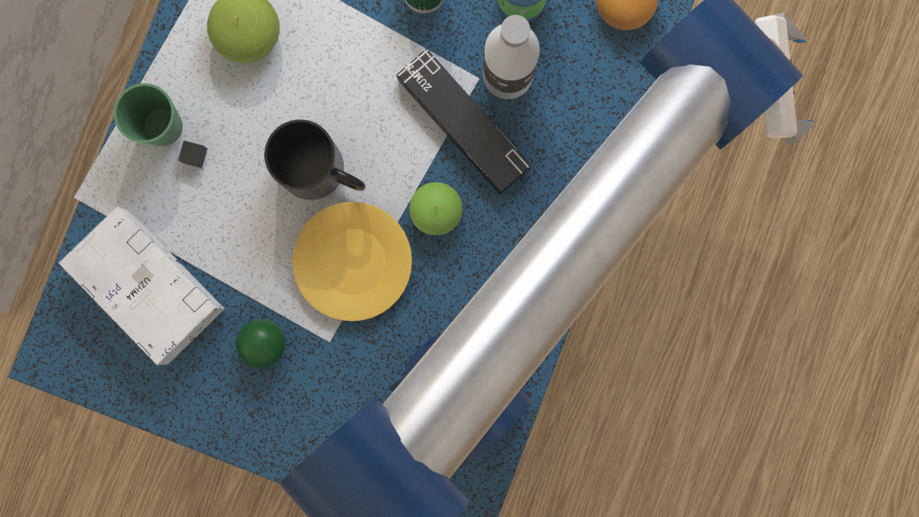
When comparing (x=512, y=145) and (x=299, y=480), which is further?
(x=512, y=145)

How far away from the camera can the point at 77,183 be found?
2.328 m

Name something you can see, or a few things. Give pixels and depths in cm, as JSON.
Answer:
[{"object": "ball", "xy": [260, 343], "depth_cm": 149.8}, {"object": "block", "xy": [192, 154], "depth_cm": 154.2}]

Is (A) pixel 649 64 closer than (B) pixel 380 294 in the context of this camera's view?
Yes

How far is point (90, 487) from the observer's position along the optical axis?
7.532ft

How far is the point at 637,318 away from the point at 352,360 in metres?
0.876

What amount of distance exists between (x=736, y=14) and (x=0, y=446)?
1.597 m

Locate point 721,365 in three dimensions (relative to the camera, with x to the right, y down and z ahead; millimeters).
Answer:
(459, 188, 2305)

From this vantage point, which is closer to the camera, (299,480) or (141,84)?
(299,480)

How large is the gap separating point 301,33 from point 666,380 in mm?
1034

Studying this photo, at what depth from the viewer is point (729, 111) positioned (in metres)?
1.247

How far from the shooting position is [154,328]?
1495 mm

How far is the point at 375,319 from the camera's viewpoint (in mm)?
1556

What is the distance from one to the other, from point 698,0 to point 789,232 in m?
0.443

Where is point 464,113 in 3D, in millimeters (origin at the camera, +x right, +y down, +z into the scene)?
(5, -170, 1533)

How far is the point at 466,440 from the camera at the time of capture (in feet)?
3.594

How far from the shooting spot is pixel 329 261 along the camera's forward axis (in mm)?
1554

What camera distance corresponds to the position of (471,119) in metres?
1.533
